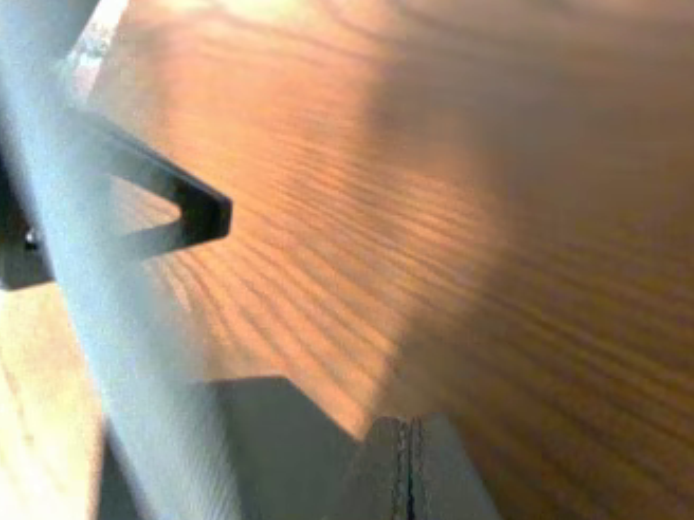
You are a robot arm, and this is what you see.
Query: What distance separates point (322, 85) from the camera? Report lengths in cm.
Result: about 45.0 centimetres
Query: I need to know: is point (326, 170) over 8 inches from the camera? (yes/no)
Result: yes
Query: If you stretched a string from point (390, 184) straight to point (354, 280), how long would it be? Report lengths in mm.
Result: about 54 millimetres
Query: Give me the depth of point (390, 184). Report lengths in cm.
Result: about 36.5 centimetres
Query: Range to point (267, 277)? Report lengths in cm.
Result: about 43.5 centimetres
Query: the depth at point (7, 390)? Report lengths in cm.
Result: about 78.9 centimetres
